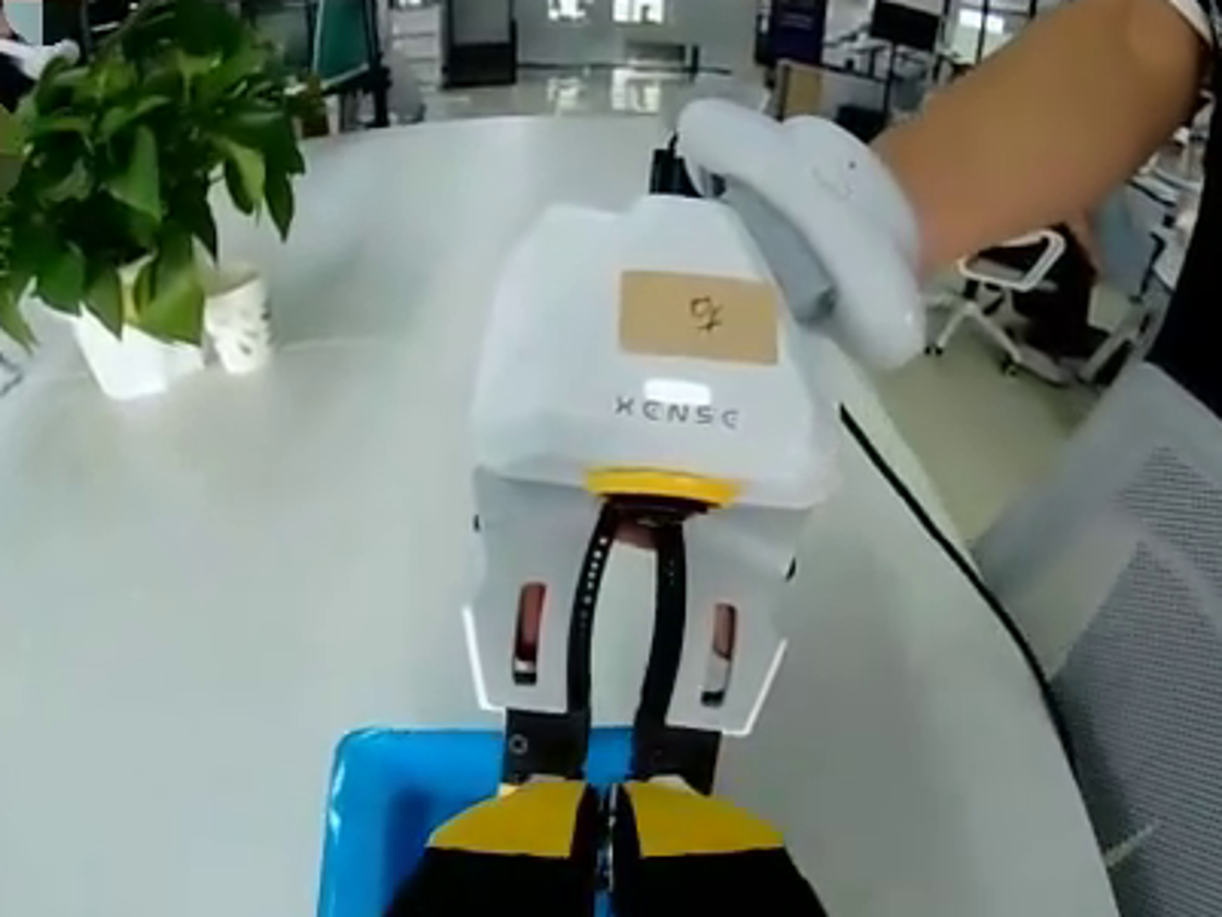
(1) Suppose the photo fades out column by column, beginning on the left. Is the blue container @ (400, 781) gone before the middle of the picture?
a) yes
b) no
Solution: a) yes
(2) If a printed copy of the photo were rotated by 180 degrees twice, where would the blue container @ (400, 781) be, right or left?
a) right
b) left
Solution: b) left
